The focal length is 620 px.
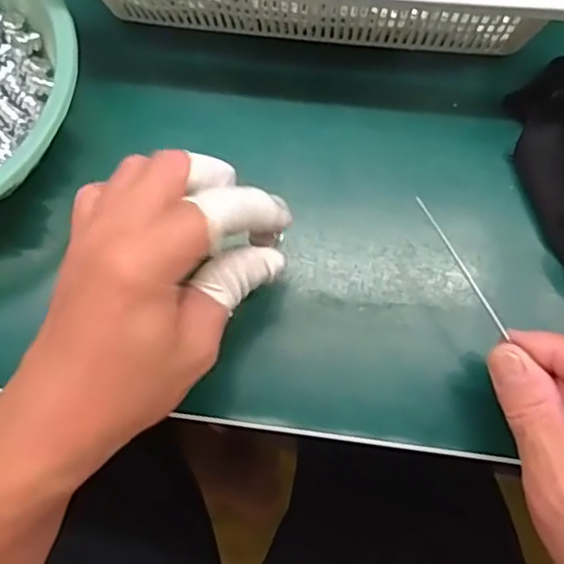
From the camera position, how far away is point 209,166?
0.917 feet

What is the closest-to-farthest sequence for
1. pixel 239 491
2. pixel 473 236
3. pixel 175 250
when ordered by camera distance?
pixel 175 250
pixel 473 236
pixel 239 491

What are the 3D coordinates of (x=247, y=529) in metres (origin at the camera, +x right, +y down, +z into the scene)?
(-0.047, 0.325, 0.887)

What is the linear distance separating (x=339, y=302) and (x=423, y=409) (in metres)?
0.07

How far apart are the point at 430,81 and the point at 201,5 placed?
0.489 feet

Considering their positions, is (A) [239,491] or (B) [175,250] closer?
(B) [175,250]

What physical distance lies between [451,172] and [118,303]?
22.5 centimetres

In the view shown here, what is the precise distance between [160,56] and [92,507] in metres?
0.39

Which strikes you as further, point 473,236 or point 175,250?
point 473,236

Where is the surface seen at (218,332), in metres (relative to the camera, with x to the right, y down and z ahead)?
(-0.028, 0.020, 0.275)

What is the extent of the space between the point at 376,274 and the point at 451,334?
5.1 centimetres

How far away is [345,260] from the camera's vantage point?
35.7 cm

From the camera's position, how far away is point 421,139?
37.8 centimetres

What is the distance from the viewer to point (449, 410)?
33.5 centimetres

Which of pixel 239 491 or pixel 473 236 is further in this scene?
pixel 239 491

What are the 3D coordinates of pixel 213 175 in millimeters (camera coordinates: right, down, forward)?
(-31, -50, 279)

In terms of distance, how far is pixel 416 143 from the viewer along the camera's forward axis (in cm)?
37.8

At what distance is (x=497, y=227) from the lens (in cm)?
36.0

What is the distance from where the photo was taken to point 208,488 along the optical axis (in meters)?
0.89

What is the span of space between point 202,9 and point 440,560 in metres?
0.48

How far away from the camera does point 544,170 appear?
1.155ft

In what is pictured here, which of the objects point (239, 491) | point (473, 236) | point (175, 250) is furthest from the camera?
point (239, 491)

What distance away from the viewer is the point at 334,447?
1.990 feet
